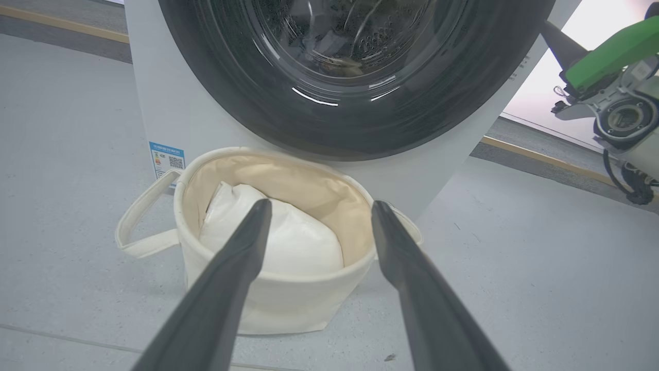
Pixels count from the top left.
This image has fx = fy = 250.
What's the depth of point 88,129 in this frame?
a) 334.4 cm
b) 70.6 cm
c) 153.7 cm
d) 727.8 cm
b

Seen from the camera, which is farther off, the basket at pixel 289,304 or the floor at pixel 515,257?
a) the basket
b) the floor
b

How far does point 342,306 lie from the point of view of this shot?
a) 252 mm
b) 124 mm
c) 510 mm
c

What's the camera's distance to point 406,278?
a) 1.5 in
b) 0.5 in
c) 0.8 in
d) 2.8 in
d

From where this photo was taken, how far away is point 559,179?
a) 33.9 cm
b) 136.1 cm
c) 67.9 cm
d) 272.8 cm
b

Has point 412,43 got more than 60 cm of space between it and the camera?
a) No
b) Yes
a

